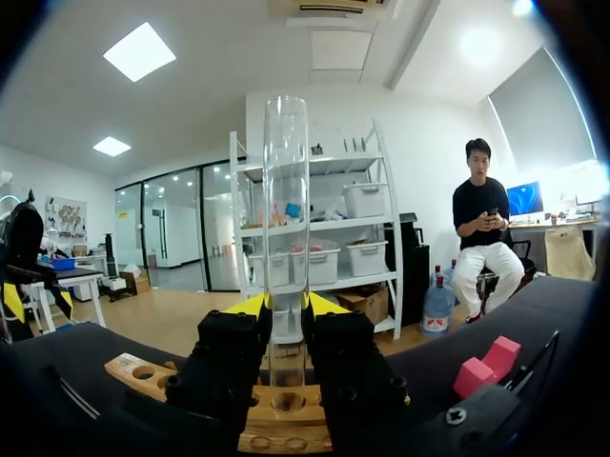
Between the spot at pixel (423,130) and the spot at pixel (213,306), the nearer to the camera turns out to be the spot at pixel (423,130).
The spot at pixel (325,266) sits 1.27 m from the camera.
Looking through the camera, the spot at pixel (426,316) is about 1.19 m away.
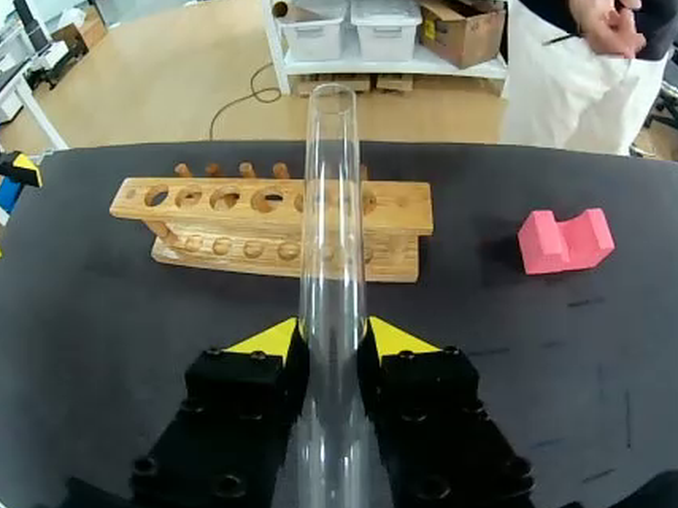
Between the spot at pixel (319,197) and the spot at pixel (73,262), the nearer to the camera turns out to be the spot at pixel (319,197).
The spot at pixel (391,64) sits 1.34 m from the camera.
Looking through the camera, the spot at pixel (451,235) is about 0.28 m away.
